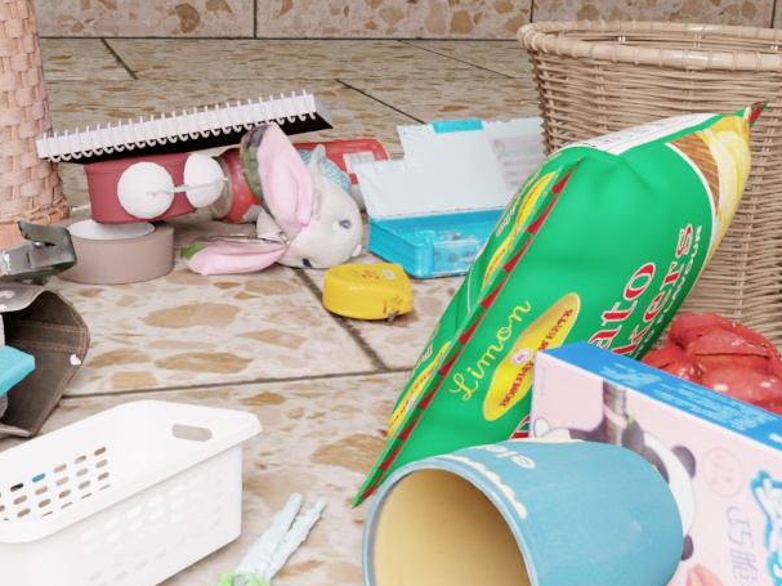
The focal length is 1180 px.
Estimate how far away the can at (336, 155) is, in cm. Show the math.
Opposite edges: (221, 168), (388, 156)
Physical span ≈ 15.1 cm
Span in the image = √((388 - 221)² + (168 - 156)²) = 167 px
Depth = focal length × physical span / span in the image = 1180 × 15.1 / 167 = 106.7 cm
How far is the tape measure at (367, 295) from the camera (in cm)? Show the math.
Opposite edges: (322, 292), (413, 293)
Physical span ≈ 6.2 cm
Span in the image = √((413 - 322)² + (293 - 292)²) = 91 px
Depth = focal length × physical span / span in the image = 1180 × 6.2 / 91 = 80.4 cm
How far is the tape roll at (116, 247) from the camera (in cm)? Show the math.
Opposite edges: (74, 250), (173, 254)
Physical span ≈ 7.5 cm
Span in the image = √((173 - 74)² + (254 - 250)²) = 99 px
Depth = focal length × physical span / span in the image = 1180 × 7.5 / 99 = 89.4 cm
